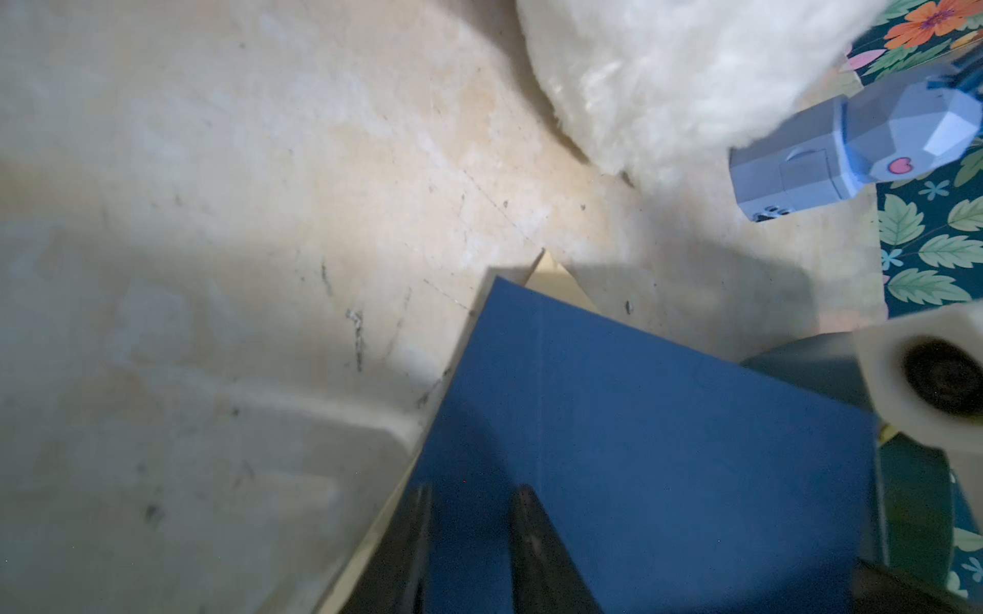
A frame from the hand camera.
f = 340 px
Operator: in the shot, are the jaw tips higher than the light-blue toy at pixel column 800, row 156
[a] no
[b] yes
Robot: a
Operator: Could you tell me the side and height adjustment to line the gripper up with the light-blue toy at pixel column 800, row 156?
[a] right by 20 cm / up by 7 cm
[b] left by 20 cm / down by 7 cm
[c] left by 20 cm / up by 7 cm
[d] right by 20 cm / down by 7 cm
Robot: a
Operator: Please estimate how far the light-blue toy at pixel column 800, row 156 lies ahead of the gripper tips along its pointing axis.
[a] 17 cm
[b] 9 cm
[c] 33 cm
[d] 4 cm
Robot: a
